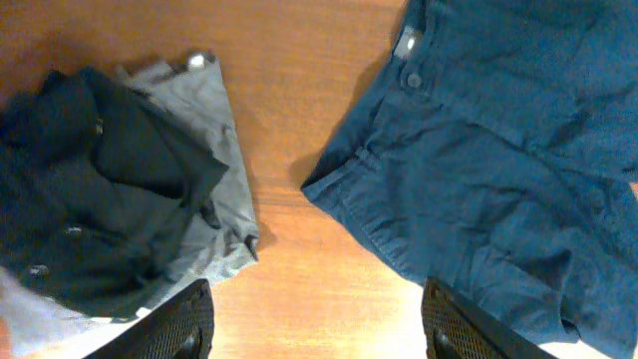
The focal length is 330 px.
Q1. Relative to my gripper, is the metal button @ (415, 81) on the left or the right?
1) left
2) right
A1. 2

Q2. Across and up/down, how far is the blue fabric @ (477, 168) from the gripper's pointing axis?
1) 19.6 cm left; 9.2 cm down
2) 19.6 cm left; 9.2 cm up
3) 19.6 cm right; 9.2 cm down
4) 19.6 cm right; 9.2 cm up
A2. 3

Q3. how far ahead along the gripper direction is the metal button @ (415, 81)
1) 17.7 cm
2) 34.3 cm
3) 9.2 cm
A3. 2

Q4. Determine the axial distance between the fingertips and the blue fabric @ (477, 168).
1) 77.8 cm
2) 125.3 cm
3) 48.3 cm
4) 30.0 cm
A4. 4

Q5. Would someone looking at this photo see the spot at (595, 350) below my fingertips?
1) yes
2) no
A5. 1

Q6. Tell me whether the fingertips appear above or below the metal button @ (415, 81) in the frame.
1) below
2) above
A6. 1

